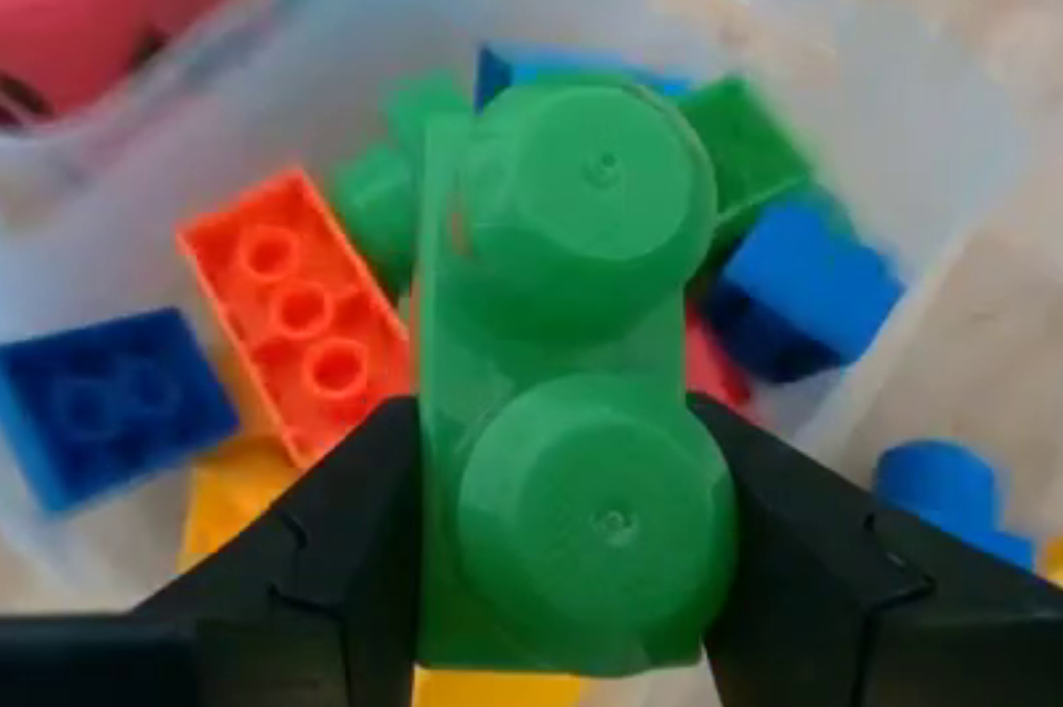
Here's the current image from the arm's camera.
grip width for the small blue plastic block at pixel 107,397	4.0 centimeters.
the green block at pixel 578,490 grasp width	2.8 centimeters.
farther from camera (the green block at pixel 578,490 vs the small blue plastic block at pixel 107,397)	The small blue plastic block.
real length of the green block at pixel 578,490	5.3 centimeters.
